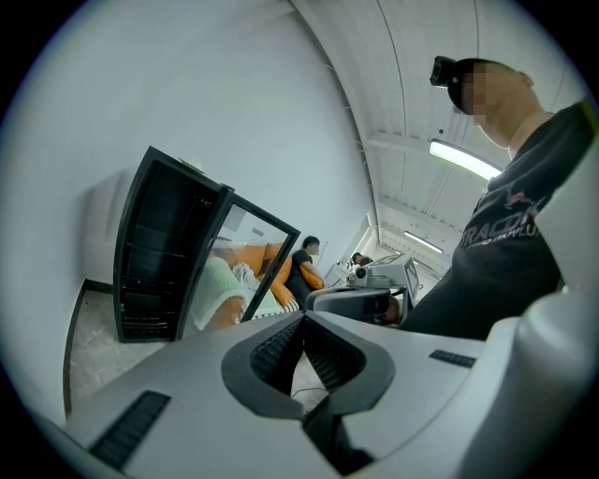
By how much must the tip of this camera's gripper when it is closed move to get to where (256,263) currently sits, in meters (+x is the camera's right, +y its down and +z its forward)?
(-0.229, 0.064, 0.572)

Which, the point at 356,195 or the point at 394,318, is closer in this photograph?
the point at 394,318

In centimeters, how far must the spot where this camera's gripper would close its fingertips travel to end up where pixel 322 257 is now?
286.0

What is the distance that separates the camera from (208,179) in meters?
0.49

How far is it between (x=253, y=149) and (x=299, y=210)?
93.2 centimetres

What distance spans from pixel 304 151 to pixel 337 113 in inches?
32.42

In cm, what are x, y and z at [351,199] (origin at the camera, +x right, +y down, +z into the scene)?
(103.3, -82.9, 276.2)

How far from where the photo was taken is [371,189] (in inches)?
134.96

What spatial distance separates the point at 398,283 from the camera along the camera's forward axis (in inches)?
6.74

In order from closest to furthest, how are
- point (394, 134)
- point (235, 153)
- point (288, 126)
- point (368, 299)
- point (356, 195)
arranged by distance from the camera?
point (368, 299), point (235, 153), point (288, 126), point (394, 134), point (356, 195)

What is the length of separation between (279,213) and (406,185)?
296.9 cm

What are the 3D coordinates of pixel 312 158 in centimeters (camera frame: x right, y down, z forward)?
(12.9, -97.1, 154.5)

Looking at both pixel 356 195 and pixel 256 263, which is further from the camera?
pixel 356 195

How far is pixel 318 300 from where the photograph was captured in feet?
0.46

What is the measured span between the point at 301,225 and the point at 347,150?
1446 millimetres

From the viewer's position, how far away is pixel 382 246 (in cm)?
518.9

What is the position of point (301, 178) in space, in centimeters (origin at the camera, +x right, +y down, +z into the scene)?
(0.7, -72.4, 157.6)

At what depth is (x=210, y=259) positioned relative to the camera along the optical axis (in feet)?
1.93

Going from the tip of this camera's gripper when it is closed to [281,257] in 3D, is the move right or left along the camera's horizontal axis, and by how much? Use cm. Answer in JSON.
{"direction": "left", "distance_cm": 10.4}

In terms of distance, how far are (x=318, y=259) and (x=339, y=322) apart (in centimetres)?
279.2

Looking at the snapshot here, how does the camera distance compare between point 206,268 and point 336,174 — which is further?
point 336,174

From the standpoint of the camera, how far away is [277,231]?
0.66 meters

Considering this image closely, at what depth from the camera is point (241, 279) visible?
71.0 centimetres

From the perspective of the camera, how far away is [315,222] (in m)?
2.17

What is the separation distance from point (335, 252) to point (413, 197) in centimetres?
236.1

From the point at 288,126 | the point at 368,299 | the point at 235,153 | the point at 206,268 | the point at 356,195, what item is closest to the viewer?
the point at 368,299

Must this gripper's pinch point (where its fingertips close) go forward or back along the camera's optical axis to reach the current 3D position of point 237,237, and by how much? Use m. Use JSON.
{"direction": "forward", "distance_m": 0.513}
